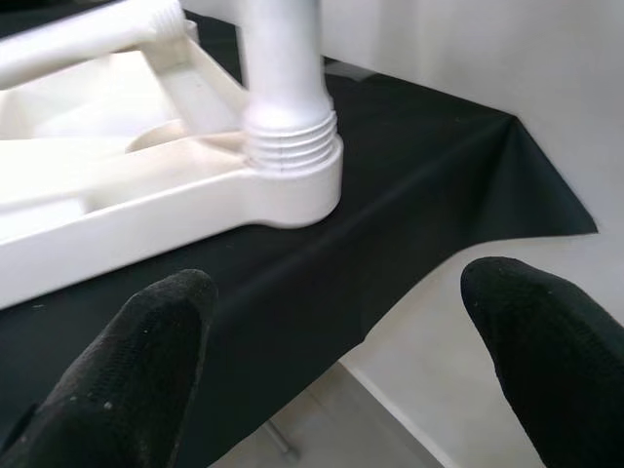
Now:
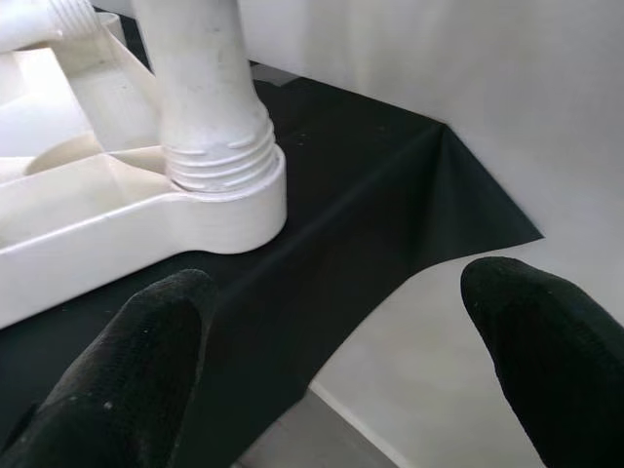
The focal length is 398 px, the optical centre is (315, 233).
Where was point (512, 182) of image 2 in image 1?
[575, 172]
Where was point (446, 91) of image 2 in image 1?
[514, 85]
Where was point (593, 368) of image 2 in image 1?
on the gripper
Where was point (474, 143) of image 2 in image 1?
[539, 135]
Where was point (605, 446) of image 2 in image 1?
on the gripper
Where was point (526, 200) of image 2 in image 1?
[589, 189]
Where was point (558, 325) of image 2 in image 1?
on the gripper
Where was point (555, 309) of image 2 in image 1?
on the gripper
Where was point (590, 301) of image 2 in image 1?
on the gripper
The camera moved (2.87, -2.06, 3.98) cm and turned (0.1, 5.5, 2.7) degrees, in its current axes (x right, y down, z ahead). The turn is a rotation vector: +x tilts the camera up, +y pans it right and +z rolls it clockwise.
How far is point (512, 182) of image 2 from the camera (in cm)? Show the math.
Same point in image 1: (575, 172)
Lens distortion: small
Without the rotation = (575, 172) rotated by (-0.1, -5.5, -2.7) degrees = (521, 165)
Disparity in y = 165 - 182 = -17 px
Pixels from centre = 165 - 233 = -68 px
Depth = (focal length * move down - pixels from centre * move ahead) / disparity = (398 * (-2.06) - (-68) * 3.98) / (-17) = (-819.88 - (-270.64)) / (-17) = -549.24 / (-17) = 32.3 cm
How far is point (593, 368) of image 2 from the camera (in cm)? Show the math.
Same point in image 1: it moves with the camera, so can't triangulate
Depth by eye ≈ 6.2 cm
